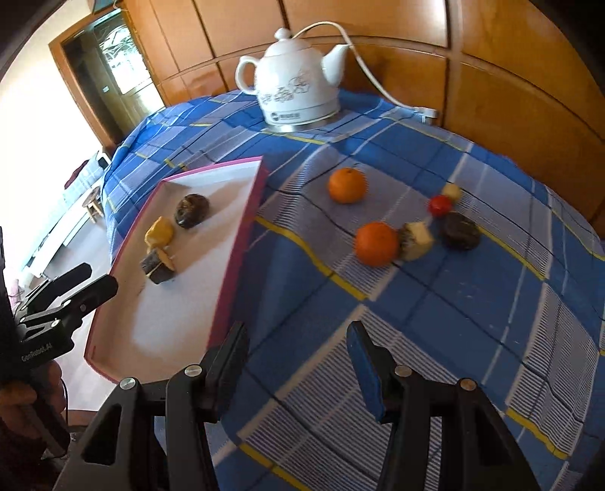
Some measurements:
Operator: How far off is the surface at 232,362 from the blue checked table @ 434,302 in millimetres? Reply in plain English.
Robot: Straight line: 170 mm.
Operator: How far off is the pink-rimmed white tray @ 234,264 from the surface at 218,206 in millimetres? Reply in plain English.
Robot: Straight line: 116 mm.
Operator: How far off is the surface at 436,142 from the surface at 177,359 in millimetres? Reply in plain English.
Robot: Straight line: 448 mm.
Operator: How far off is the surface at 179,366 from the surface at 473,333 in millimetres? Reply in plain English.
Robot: Straight line: 262 mm.
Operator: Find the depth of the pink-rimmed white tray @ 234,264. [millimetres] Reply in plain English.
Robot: Approximately 202 mm.
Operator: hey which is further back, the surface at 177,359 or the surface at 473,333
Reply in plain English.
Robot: Probably the surface at 177,359.
